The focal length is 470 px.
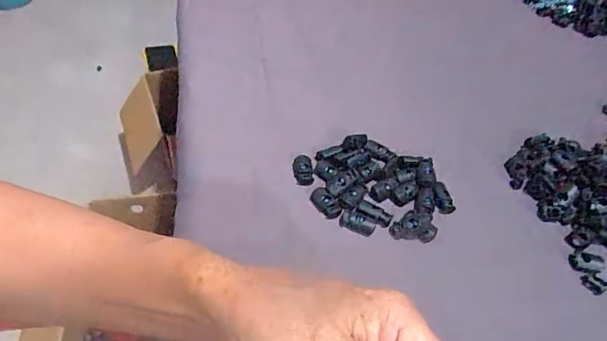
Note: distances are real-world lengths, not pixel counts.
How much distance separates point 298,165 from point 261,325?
220 mm

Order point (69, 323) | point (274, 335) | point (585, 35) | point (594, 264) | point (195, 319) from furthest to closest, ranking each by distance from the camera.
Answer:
point (585, 35), point (594, 264), point (69, 323), point (195, 319), point (274, 335)

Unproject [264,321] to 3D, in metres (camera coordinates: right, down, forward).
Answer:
(-0.016, 0.063, 0.194)

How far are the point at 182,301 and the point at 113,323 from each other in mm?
59

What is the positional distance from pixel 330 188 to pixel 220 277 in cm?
18.4

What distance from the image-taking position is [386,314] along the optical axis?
199 mm

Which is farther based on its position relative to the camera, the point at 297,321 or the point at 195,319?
the point at 195,319

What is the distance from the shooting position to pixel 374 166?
16.12 inches

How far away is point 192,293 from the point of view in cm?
21.5

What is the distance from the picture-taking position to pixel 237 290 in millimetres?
204

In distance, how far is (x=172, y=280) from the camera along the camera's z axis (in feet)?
0.731

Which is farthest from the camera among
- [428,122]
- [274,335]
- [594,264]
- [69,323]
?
[428,122]

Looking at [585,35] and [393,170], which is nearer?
[393,170]

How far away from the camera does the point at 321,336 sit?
0.622 ft

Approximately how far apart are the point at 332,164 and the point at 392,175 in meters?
0.053

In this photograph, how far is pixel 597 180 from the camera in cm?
38.3

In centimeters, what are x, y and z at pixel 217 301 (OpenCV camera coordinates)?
(-3.8, 5.8, 20.7)

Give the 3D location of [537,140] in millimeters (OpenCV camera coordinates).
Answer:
(220, -28, 443)

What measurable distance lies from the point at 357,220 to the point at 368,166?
63 millimetres

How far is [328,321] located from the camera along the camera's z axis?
19.3 cm

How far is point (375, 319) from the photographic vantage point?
0.197m

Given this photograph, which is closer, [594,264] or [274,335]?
[274,335]

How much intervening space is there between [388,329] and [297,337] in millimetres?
38
